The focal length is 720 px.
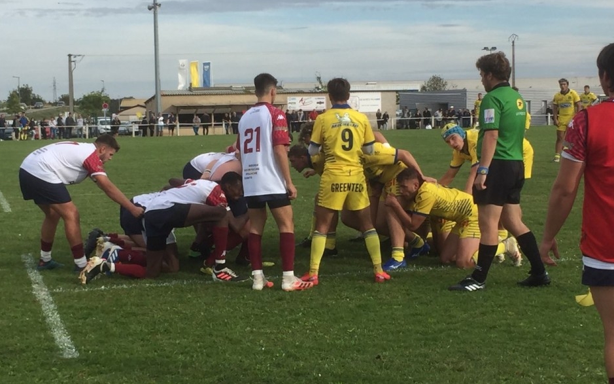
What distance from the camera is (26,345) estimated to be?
5.25 metres

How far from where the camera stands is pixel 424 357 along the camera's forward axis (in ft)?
15.8

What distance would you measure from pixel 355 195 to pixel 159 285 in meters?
2.09

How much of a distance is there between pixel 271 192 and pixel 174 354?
2.02m

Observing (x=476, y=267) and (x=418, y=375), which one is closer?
(x=418, y=375)

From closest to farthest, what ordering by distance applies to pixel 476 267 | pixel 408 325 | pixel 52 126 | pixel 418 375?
pixel 418 375 → pixel 408 325 → pixel 476 267 → pixel 52 126

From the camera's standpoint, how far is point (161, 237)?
7.19 metres

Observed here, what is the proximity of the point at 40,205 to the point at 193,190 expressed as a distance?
1.71m

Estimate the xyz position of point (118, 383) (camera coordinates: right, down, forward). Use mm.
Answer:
(-1175, 1187, 4471)

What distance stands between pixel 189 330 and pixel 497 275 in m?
3.19

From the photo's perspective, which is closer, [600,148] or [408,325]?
[600,148]

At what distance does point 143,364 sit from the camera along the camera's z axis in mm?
4811

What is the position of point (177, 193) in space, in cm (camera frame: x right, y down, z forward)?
(-131, 2, 728)

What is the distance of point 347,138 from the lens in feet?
22.3

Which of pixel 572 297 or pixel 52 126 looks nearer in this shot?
pixel 572 297

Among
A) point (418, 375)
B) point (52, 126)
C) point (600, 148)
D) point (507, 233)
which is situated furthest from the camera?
point (52, 126)

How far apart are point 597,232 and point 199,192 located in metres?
4.64

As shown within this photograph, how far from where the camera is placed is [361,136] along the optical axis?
6.86 metres

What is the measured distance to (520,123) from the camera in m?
6.22

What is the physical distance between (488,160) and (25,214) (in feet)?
27.8

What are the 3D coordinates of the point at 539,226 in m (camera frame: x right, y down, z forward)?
(3.18, 0.47, 9.83)

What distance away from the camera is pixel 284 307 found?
20.1 ft

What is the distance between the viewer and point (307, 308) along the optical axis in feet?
19.9
